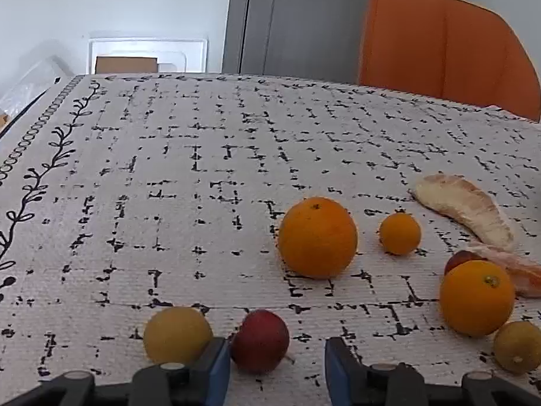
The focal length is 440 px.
1. width check, the red fruit near x=259, y=340 vs 5 centimeters: is it wider
Yes or no?
No.
2. quick check: the orange chair near x=445, y=49 or the red fruit near x=259, y=340 closer to cam?
The red fruit.
3. How much distance separates the camera from the yellow fruit near x=177, y=335?
15.9 centimeters.
